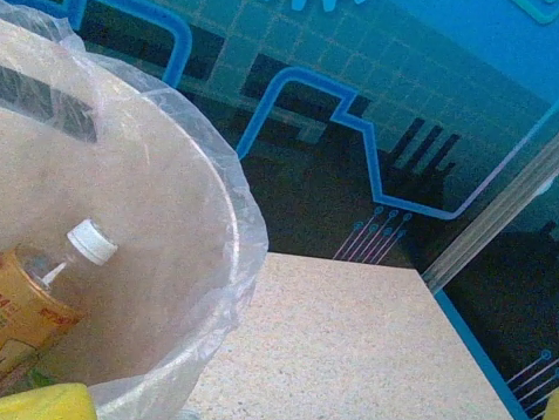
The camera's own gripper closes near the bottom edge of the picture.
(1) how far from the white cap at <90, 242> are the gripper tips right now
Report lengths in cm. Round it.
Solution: 26 centimetres
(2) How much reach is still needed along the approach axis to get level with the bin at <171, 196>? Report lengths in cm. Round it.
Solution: 20 centimetres
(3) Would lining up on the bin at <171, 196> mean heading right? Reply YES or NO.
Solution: NO
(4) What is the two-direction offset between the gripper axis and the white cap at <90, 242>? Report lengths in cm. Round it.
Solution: left 15 centimetres, then down 7 centimetres
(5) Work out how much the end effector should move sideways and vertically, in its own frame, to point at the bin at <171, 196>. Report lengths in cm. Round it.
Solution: left 9 centimetres, then down 3 centimetres
